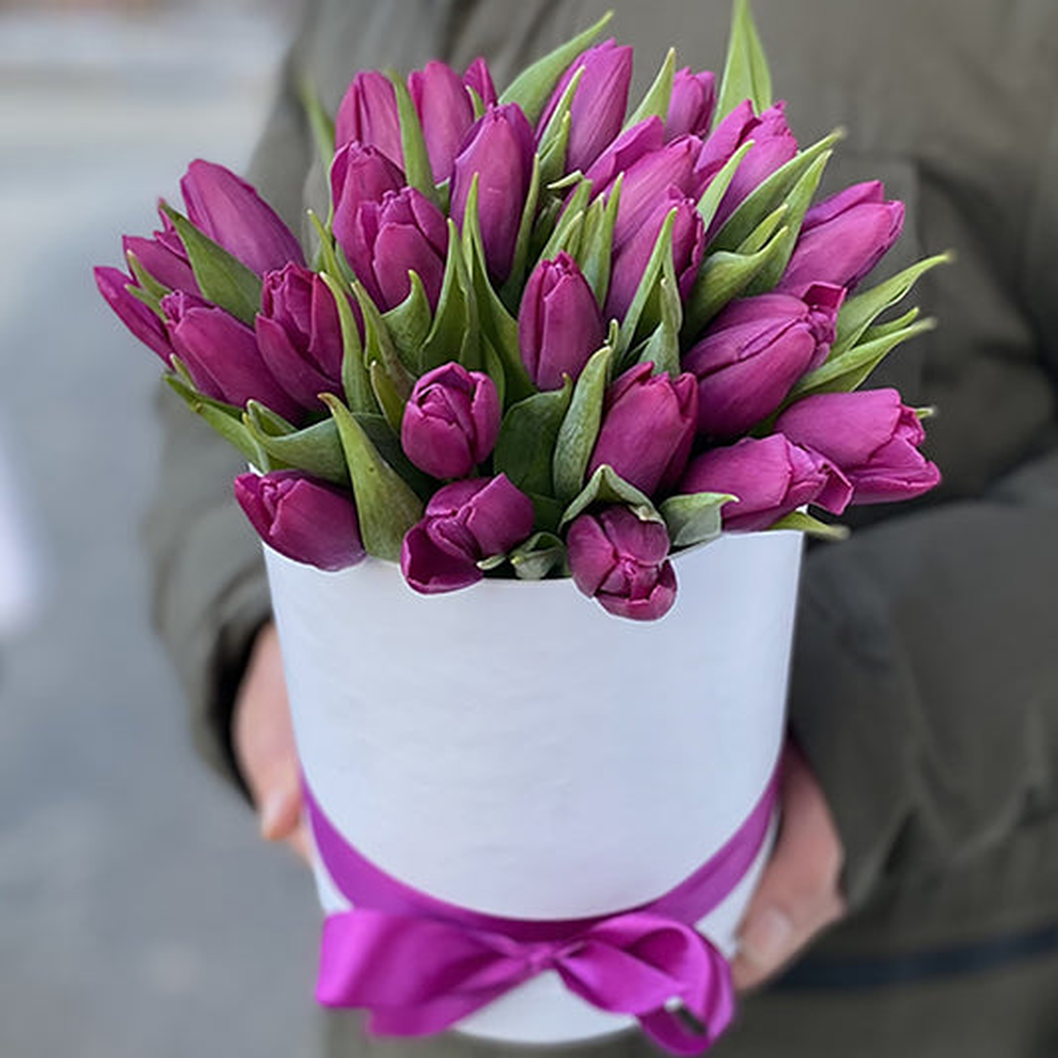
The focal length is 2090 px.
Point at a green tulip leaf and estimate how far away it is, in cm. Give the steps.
Pixel: (376, 489)
Opposite edges: (336, 397), (399, 556)
Size in pixels = √((399 - 336)² + (556 - 397)²) = 171 px
Physical size ≈ 5.3 cm
Depth = focal length × physical size / size in pixels = 2090 × 5.3 / 171 = 64.8 cm
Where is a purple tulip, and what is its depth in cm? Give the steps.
Pixel: (497, 181)
Opposite edges: (493, 278), (499, 108)
Size in pixels = √((499 - 493)² + (278 - 108)²) = 170 px
Physical size ≈ 5.4 cm
Depth = focal length × physical size / size in pixels = 2090 × 5.4 / 170 = 66.4 cm
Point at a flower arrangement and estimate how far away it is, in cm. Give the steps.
Pixel: (538, 326)
Opposite edges: (133, 332), (925, 326)
Size in pixels = √((925 - 133)² + (332 - 326)²) = 792 px
Physical size ≈ 24.8 cm
Depth = focal length × physical size / size in pixels = 2090 × 24.8 / 792 = 65.4 cm
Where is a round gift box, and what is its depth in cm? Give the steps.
Pixel: (540, 739)
Opposite edges: (298, 743), (783, 735)
Size in pixels = √((783 - 298)² + (743 - 735)²) = 485 px
Physical size ≈ 17.3 cm
Depth = focal length × physical size / size in pixels = 2090 × 17.3 / 485 = 74.6 cm
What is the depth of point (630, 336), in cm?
65.2
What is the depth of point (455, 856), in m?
0.77
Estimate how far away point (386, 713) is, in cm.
73.3
